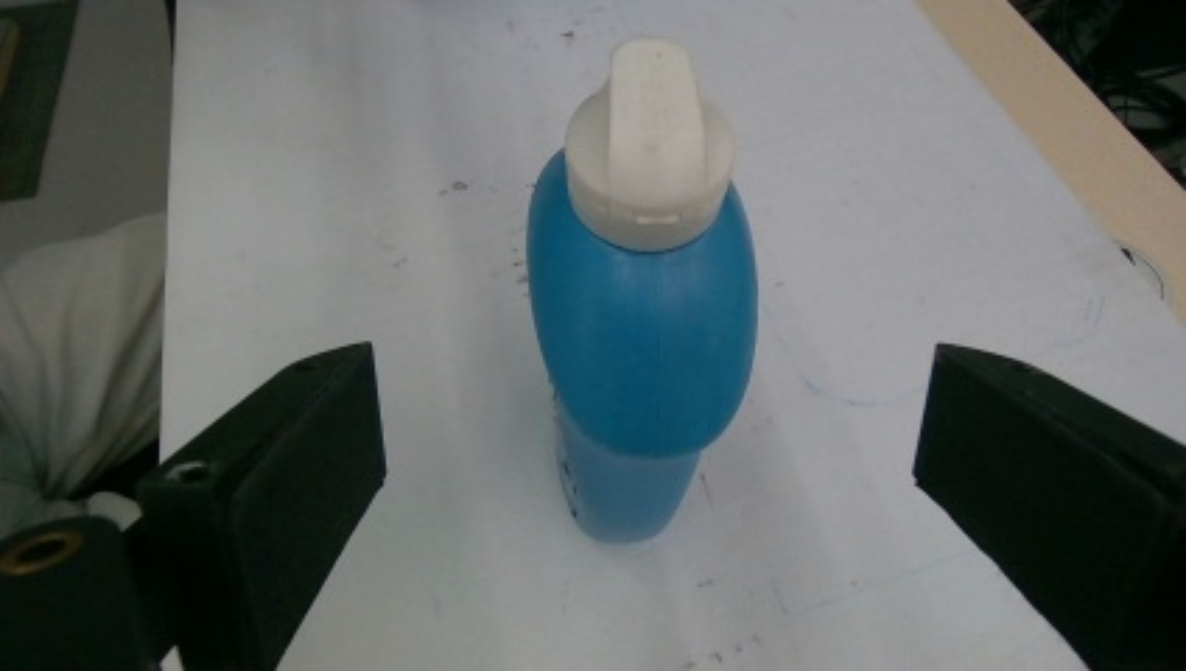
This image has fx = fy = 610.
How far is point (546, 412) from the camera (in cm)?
28.8
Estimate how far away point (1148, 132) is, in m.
1.233
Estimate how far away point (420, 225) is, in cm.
33.7
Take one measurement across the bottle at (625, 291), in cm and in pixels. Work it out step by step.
Real span: about 4.9 cm
Edges: (532, 307), (752, 271)
Span in the image = sqrt((752 - 532)^2 + (307 - 271)^2) = 223 px
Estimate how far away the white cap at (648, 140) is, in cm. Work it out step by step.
Real span: about 3.8 cm
Edges: (648, 40), (648, 250)
Span in the image = 250 - 40 = 210 px
Distance = focal length * real span / span in the image = 610 * 3.8 / 210 = 11.0 cm
